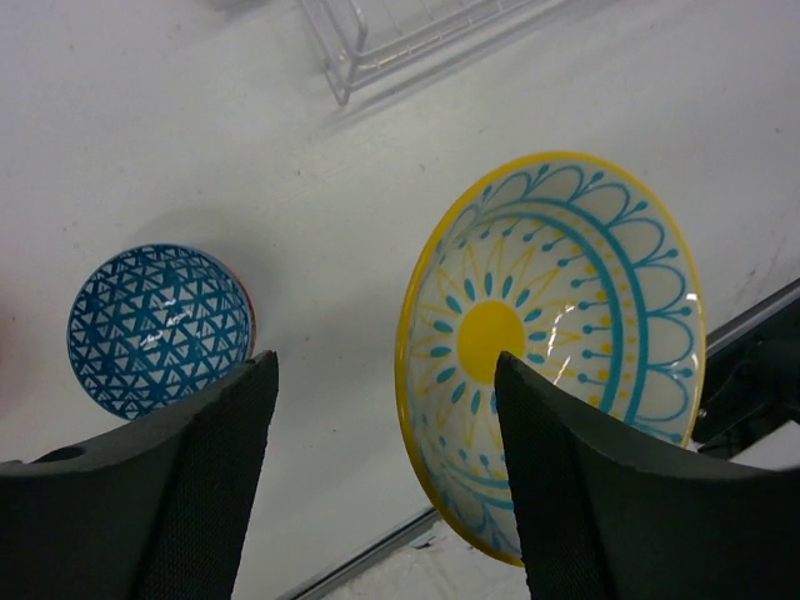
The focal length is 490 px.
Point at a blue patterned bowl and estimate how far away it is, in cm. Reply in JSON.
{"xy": [163, 319], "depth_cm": 36.0}
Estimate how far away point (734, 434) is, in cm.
49.5
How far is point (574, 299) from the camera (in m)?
0.189
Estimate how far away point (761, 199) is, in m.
0.479
